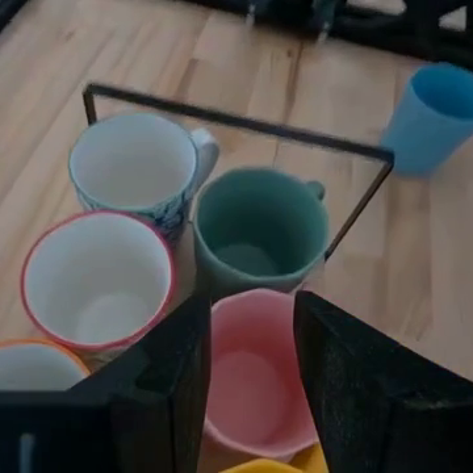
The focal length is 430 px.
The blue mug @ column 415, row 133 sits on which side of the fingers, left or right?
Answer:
Right.
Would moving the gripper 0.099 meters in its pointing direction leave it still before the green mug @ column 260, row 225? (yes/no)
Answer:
Yes.
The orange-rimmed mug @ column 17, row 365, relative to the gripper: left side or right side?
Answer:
Left.
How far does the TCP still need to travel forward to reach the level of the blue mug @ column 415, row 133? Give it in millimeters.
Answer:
368 millimeters.
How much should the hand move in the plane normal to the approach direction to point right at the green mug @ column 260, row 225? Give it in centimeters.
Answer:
Right by 2.1 centimeters and down by 4.9 centimeters.
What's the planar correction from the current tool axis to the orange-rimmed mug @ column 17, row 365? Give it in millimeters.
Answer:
Left by 114 millimeters and down by 79 millimeters.
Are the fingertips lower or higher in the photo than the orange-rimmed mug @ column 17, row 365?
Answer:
Higher.
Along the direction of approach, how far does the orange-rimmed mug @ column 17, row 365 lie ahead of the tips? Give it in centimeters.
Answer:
8.4 centimeters.
